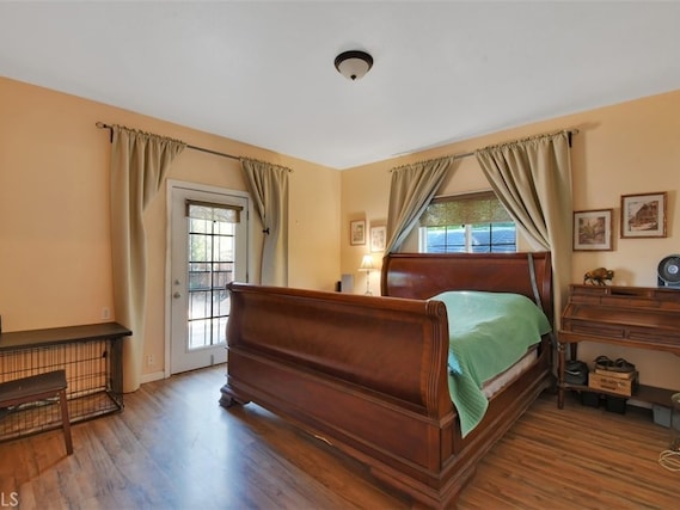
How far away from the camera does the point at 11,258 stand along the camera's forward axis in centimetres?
279

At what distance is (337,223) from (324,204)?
1.38ft

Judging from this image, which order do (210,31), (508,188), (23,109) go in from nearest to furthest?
(210,31) → (23,109) → (508,188)

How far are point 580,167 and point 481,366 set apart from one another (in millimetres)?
2533

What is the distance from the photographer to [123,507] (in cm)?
177

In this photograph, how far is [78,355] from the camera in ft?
10.1

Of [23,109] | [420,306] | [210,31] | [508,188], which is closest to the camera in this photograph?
[420,306]

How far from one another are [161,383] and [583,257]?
14.7ft

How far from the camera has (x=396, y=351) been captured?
6.36 feet

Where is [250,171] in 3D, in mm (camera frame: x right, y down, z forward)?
(-1149, -1071, 4301)

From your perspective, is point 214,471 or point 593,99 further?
point 593,99

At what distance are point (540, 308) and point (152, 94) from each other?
421cm

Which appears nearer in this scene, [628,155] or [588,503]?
[588,503]

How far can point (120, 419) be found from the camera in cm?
271

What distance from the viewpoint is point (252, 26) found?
84.8 inches

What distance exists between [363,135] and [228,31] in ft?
7.04

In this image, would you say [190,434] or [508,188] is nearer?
[190,434]

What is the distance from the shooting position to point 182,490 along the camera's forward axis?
191cm

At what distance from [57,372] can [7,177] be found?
5.56ft

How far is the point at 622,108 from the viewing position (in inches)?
126

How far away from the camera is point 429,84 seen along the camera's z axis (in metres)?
2.86

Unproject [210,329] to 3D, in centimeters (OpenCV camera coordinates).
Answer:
(-157, 90, 407)

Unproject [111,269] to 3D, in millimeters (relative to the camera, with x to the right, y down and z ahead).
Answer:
(-2243, 140, 3280)
